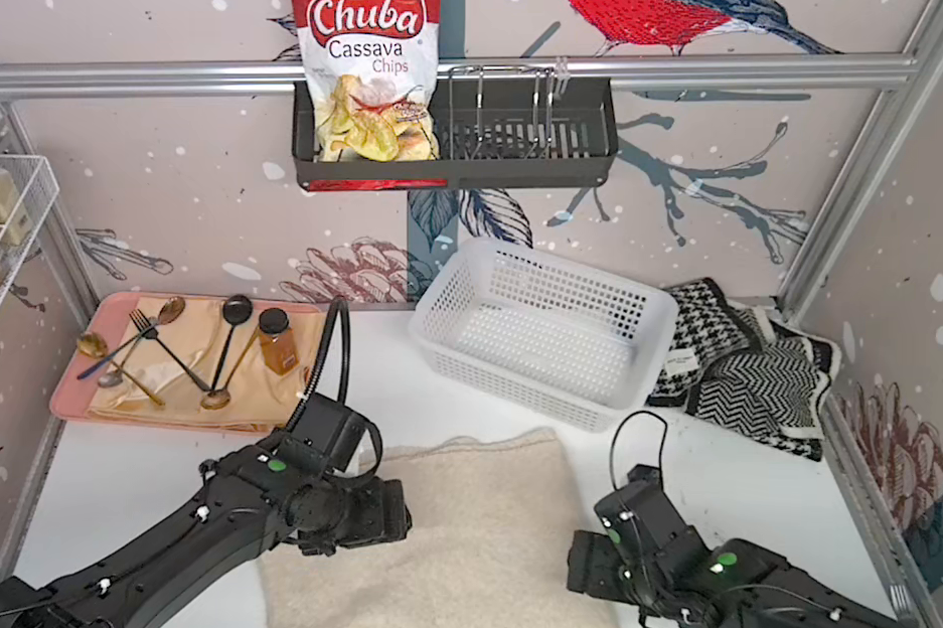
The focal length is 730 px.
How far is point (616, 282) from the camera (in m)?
1.134
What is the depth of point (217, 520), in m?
0.556
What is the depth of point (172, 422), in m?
1.076
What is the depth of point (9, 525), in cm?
103.0
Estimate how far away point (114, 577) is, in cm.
48.2
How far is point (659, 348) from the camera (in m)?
1.038
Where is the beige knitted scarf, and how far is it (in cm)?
(476, 579), 89.9 cm
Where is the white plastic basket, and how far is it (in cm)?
(541, 338), 118.9 cm
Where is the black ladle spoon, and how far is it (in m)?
(238, 310), 1.211 m
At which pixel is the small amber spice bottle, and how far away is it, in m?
(279, 353), 1.104 m
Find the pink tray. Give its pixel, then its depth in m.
(171, 358), 1.155 m
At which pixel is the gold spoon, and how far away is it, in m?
(92, 344), 1.163 m
